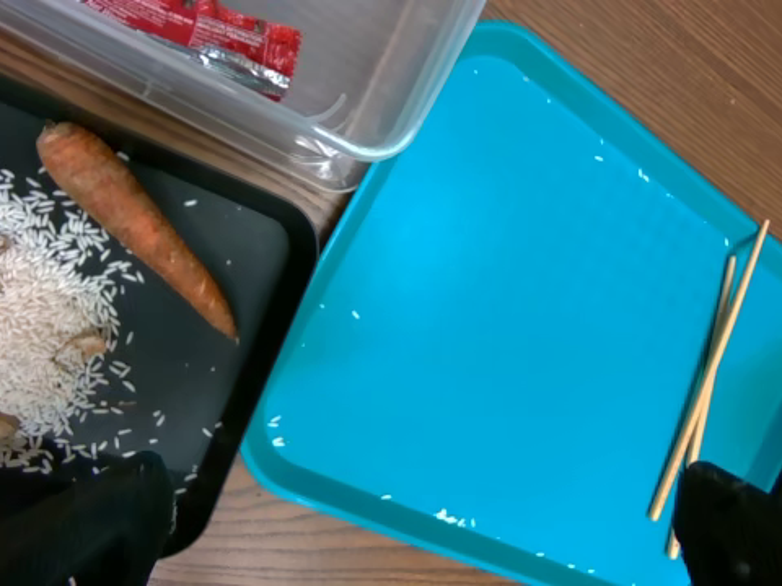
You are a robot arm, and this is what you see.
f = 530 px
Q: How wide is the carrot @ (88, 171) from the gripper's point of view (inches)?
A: Roughly 0.9 inches.
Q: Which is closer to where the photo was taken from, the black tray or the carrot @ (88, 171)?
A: The carrot is in front.
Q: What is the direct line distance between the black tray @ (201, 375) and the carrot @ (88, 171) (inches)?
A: Straight line: 4.5 inches.
